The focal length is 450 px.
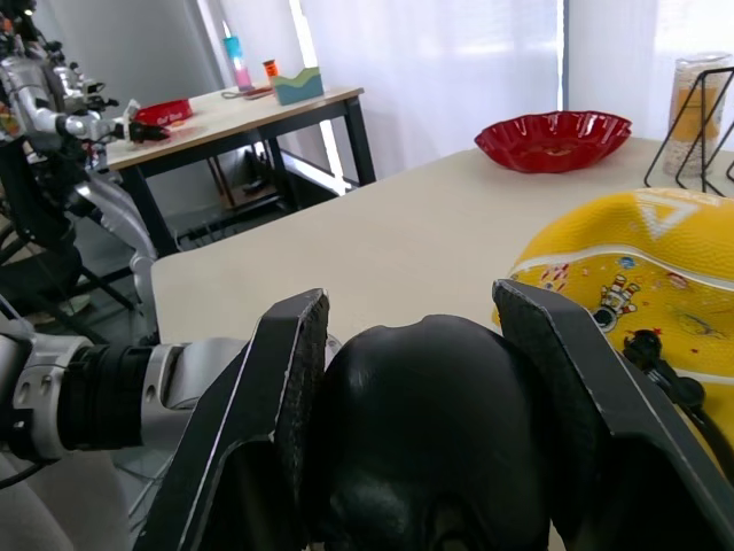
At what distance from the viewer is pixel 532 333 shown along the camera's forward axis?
0.077 meters

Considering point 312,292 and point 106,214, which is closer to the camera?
point 312,292

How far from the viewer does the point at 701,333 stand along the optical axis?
212 mm

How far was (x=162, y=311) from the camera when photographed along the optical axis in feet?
1.822

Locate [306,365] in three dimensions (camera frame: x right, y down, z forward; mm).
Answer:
(-10, 16, 74)

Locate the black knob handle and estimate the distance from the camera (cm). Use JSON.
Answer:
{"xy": [427, 426], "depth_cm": 6.3}

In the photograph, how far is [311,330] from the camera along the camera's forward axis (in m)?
0.078

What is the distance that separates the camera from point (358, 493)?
6.0 cm

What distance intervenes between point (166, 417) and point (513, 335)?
22.5 cm

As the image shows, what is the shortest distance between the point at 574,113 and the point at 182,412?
0.764 metres

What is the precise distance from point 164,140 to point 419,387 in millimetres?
1456

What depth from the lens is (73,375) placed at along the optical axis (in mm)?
249

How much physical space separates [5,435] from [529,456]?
28.4 cm

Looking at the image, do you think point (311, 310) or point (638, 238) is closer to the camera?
point (311, 310)

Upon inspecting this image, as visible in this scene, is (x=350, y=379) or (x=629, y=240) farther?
(x=629, y=240)

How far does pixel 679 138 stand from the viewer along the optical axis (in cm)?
54.8

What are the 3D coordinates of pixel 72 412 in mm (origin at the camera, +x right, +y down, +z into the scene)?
(-163, 79, 245)

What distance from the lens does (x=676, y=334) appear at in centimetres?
22.2
